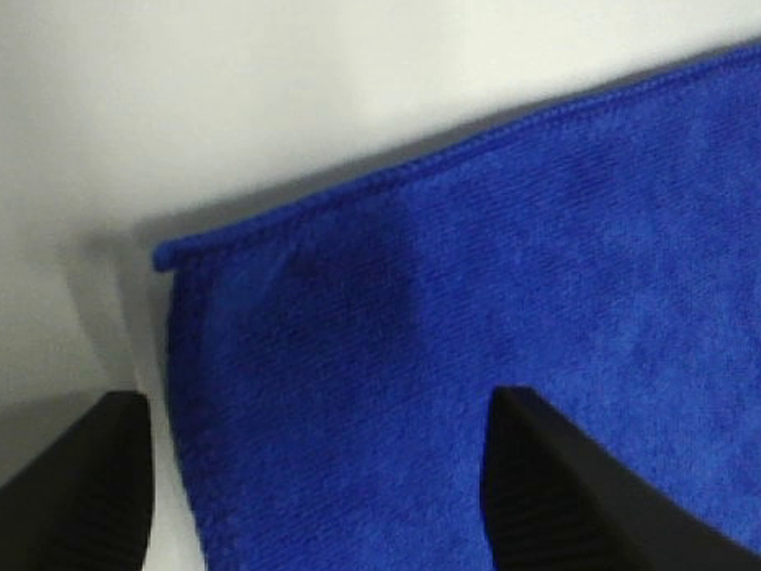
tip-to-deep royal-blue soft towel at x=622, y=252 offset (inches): 3 to the right / 0 up / 2 forward
